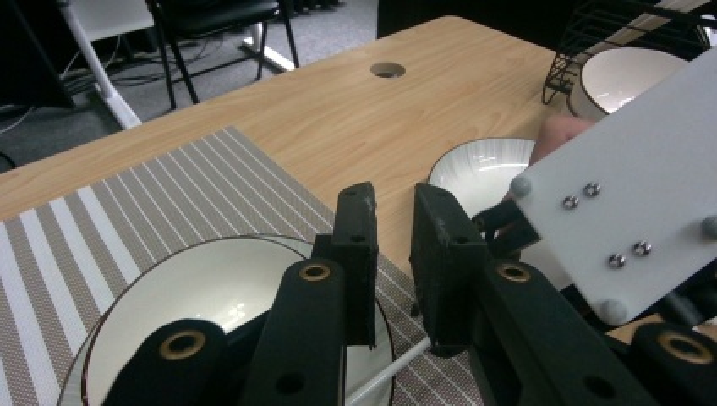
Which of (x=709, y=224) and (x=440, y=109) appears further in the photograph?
(x=440, y=109)

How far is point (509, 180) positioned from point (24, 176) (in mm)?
465

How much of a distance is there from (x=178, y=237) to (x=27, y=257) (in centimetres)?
11.4

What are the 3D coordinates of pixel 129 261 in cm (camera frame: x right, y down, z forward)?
(-18.1, 4.5, 28.8)

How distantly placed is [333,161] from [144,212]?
181mm

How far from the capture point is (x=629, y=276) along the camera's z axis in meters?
0.102

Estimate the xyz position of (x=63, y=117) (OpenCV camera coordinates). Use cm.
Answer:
(-123.5, -36.1, 152.3)

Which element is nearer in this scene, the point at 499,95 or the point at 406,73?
the point at 499,95

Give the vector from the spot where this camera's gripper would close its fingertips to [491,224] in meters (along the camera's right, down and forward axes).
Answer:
(0.057, 0.003, 0.070)

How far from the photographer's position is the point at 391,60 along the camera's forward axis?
541mm

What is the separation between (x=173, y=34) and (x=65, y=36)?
0.654 meters

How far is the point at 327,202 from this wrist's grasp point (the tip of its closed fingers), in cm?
22.8

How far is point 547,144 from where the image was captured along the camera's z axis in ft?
0.552

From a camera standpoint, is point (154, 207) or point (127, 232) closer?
point (127, 232)

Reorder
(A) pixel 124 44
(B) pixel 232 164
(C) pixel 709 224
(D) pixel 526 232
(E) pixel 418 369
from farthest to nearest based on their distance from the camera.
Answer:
1. (A) pixel 124 44
2. (B) pixel 232 164
3. (E) pixel 418 369
4. (D) pixel 526 232
5. (C) pixel 709 224

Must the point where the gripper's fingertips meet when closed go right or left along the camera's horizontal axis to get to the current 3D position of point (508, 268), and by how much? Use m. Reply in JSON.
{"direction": "right", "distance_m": 0.020}

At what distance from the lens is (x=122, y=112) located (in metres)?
1.493

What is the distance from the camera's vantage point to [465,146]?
0.334 meters

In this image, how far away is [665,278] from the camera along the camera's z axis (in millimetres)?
99

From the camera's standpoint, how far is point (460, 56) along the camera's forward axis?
55.4cm

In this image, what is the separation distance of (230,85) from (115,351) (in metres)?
1.717

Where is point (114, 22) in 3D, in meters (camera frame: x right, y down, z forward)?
(-0.965, -0.714, 1.437)

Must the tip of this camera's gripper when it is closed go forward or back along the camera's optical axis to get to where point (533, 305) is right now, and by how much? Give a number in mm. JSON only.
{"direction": "back", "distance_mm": 52}

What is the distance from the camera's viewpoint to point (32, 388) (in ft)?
0.734

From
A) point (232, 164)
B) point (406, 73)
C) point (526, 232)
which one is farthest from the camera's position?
point (406, 73)

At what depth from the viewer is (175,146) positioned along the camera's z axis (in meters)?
0.390

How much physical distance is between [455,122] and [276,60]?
1594 mm
